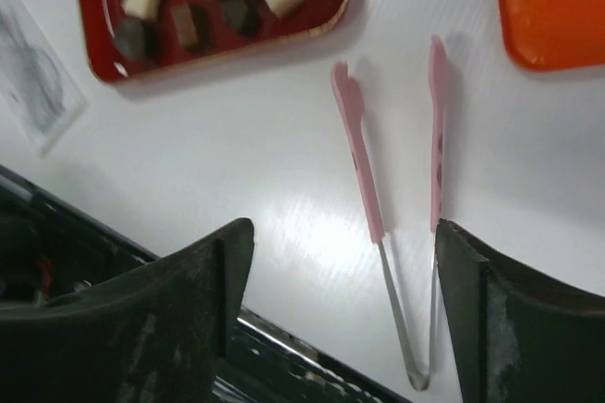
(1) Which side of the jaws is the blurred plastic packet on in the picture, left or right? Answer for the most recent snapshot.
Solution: Left
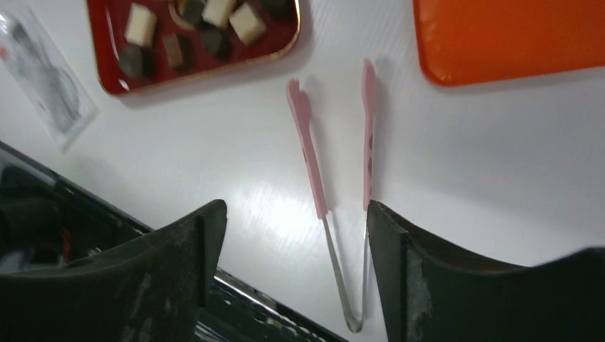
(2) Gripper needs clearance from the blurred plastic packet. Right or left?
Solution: Right
